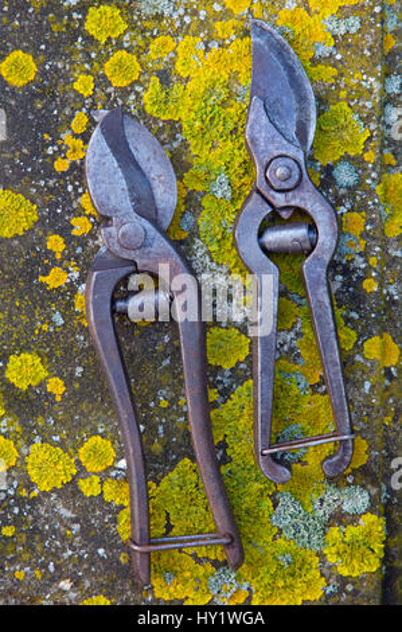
Question: length the curved blade at [283, 86] please
In cm, please.
Answer: around 6.3 cm

Question: What gripper opening do I need for the curved blade at [283, 86] (cm)?
Answer: around 2.7 cm

Question: wondering how long the shear handle at [195, 381] is
In cm, please.
Answer: around 15.4 cm

Question: Work out how long the pruning shears at [131, 253] is. In cm, please.
Answer: around 19.4 cm

